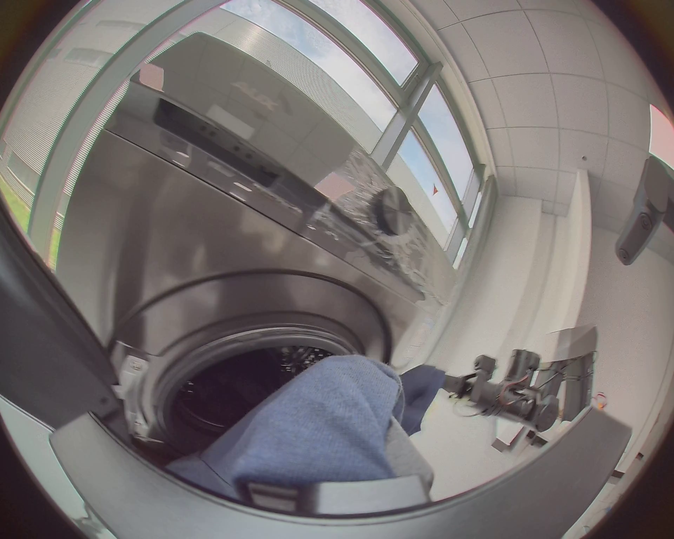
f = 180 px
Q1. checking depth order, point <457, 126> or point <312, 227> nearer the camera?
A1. point <312, 227>

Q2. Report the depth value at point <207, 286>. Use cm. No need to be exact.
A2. 14 cm

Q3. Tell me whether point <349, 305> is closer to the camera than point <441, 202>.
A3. yes

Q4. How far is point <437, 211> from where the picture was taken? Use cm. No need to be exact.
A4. 165 cm

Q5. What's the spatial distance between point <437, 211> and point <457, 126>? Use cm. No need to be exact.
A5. 102 cm

